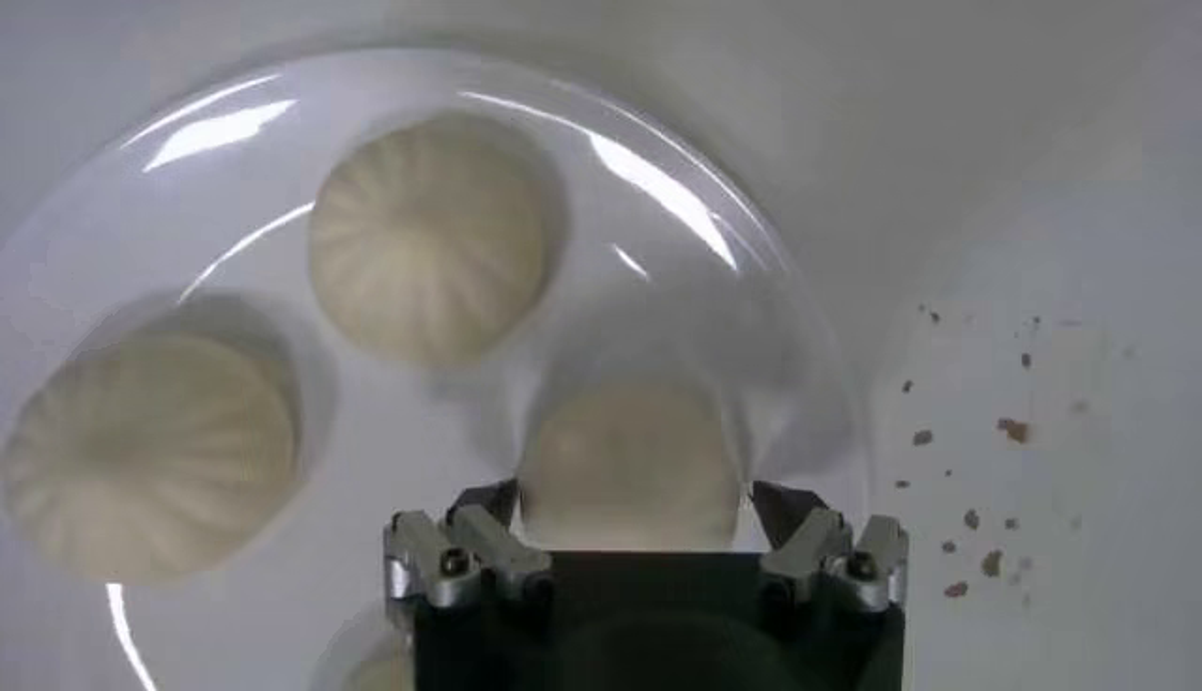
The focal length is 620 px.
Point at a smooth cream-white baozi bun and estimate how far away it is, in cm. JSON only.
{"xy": [147, 455], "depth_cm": 17.7}
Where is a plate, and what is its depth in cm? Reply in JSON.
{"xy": [160, 245], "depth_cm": 21.5}
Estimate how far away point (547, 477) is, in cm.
23.5
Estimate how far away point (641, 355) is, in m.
0.238
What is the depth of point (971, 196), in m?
0.255
